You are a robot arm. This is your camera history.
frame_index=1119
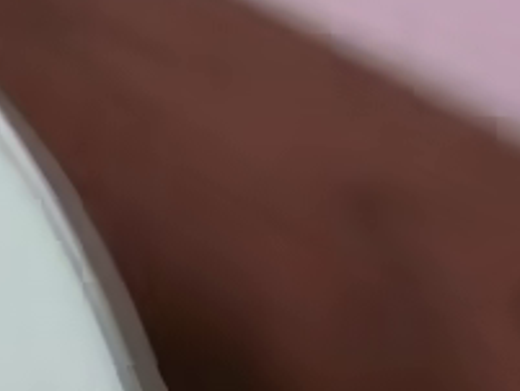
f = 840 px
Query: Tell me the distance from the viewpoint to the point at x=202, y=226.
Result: Approx. 36.5 cm
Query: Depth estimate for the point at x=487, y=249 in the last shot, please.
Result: Approx. 38.9 cm
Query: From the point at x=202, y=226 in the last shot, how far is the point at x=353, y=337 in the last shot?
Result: Approx. 8.0 cm
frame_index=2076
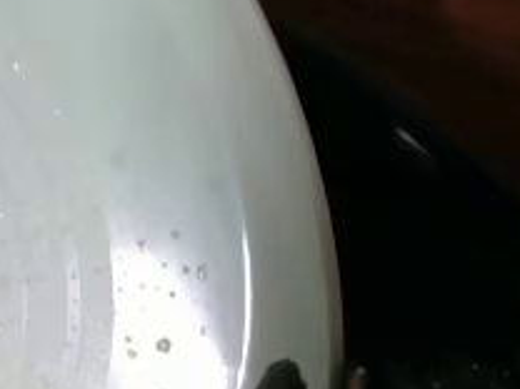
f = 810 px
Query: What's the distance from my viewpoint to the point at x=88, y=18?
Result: Approx. 12.5 cm
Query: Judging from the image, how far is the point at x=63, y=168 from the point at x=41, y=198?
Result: Approx. 0.6 cm
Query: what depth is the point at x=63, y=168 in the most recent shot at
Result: Approx. 12.7 cm
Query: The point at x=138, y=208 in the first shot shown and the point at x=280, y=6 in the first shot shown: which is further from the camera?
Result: The point at x=280, y=6 in the first shot shown
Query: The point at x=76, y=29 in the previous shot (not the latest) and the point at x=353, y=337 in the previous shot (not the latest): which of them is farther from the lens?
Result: The point at x=76, y=29 in the previous shot (not the latest)
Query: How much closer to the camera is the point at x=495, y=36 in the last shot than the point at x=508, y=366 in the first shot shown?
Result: 21.7 cm
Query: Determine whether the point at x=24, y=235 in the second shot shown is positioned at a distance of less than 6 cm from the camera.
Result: No
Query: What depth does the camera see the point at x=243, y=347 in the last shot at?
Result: Approx. 12.0 cm
